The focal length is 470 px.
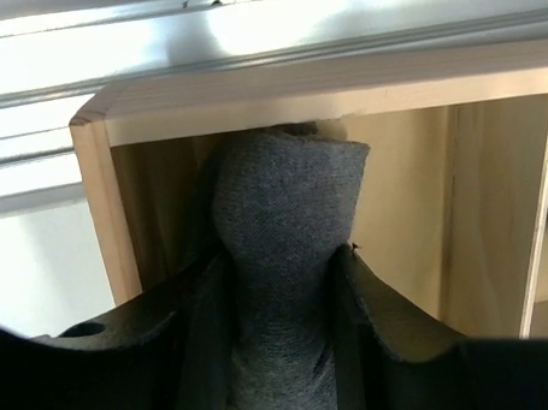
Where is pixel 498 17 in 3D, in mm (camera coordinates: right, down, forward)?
(74, -62, 149)

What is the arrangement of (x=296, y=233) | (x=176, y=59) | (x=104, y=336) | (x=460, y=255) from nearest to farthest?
(x=104, y=336) < (x=296, y=233) < (x=176, y=59) < (x=460, y=255)

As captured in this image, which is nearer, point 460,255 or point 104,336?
point 104,336

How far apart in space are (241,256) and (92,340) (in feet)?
0.19

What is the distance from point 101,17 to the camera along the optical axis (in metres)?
0.14

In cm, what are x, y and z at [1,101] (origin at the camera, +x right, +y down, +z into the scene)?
(-7.9, -3.0, 14.0)

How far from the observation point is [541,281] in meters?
0.19

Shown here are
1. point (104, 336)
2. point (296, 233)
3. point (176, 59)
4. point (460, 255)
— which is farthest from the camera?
point (460, 255)

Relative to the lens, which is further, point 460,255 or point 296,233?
point 460,255

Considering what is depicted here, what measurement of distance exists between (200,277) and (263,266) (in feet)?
0.07

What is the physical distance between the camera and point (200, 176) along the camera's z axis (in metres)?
0.15

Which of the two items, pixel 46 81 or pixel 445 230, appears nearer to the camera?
pixel 46 81

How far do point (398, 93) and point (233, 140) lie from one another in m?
0.04

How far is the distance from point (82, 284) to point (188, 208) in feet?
0.17

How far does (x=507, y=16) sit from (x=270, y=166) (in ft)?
0.33

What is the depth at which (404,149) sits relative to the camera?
0.16 m

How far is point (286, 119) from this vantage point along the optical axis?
10.5cm

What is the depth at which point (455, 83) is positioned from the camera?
4.28 inches

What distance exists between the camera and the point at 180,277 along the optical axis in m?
0.11

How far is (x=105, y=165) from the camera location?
0.342ft

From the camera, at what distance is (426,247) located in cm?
17.9

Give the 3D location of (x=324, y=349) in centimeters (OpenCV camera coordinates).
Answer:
(1.5, 4.2, 13.8)

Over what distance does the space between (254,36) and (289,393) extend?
0.11m
